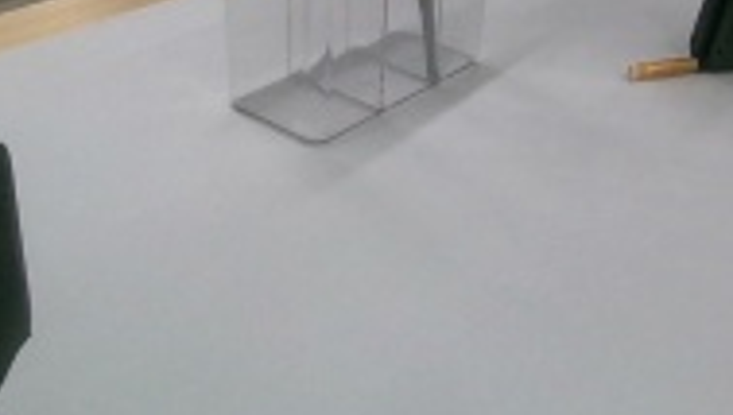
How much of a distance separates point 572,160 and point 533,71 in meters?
0.087

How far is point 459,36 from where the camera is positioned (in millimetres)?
407

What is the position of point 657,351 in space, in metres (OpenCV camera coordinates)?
(0.089, 0.043, 0.266)

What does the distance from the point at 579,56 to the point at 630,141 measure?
89 millimetres

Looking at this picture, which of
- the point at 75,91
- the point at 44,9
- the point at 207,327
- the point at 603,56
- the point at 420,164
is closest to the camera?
the point at 207,327

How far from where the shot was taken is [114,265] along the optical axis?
0.943 ft

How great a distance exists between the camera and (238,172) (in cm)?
33.8

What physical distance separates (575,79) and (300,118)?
149mm

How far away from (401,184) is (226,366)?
11.5 centimetres

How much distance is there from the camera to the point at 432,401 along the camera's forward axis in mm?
245

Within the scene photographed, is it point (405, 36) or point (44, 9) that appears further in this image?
point (44, 9)

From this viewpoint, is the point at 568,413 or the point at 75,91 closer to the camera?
the point at 568,413

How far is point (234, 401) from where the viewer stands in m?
0.241

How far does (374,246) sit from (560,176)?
0.304ft

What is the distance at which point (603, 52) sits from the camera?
1.490 ft

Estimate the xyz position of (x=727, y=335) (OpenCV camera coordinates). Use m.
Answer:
(0.114, 0.040, 0.273)

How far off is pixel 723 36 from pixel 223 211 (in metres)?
0.275

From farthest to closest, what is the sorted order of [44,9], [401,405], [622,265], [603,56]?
[44,9] → [603,56] → [622,265] → [401,405]

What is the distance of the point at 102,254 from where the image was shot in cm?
29.2

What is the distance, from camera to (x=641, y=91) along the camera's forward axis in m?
0.417

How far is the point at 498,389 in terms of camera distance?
250 millimetres

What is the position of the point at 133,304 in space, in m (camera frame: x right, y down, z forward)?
(-0.075, 0.031, 0.272)

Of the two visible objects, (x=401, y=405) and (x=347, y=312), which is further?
(x=347, y=312)
